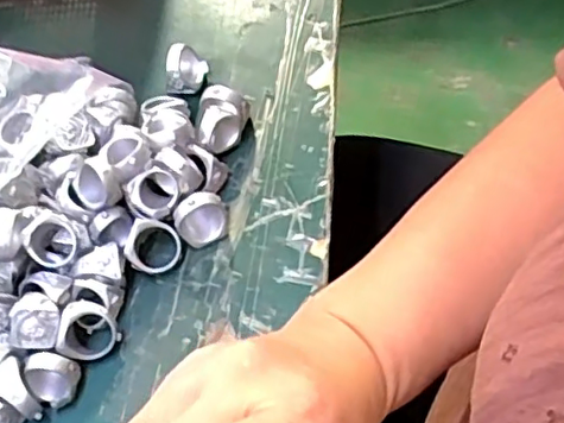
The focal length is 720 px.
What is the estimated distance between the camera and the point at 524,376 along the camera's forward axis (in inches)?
8.77

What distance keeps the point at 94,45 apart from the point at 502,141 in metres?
0.255

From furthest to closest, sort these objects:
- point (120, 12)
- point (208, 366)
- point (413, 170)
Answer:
point (413, 170), point (120, 12), point (208, 366)

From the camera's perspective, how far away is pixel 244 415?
212 millimetres

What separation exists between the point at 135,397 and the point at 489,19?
1.230 m

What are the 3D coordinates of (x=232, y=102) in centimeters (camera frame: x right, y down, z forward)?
(-2.7, -5.8, 38.3)

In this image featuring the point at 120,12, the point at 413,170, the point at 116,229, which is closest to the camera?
the point at 116,229

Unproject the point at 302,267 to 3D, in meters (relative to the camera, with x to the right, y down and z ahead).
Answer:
(0.010, 0.028, 0.354)

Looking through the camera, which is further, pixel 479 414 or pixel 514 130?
pixel 514 130

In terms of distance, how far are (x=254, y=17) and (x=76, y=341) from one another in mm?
226

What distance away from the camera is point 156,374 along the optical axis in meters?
0.331

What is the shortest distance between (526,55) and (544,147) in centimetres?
114.1

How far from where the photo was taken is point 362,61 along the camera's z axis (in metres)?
1.298

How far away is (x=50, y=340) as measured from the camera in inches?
12.75

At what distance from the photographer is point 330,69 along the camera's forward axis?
1.375 feet

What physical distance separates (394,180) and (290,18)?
0.618 ft

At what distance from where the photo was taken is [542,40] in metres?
1.374

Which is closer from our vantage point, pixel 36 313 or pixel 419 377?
pixel 419 377

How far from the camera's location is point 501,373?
9.25 inches

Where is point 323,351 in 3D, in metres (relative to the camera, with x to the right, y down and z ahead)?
(0.015, 0.050, 0.259)

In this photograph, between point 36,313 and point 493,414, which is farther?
point 36,313

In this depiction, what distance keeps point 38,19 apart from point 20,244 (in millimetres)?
200

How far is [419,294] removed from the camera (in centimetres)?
28.9
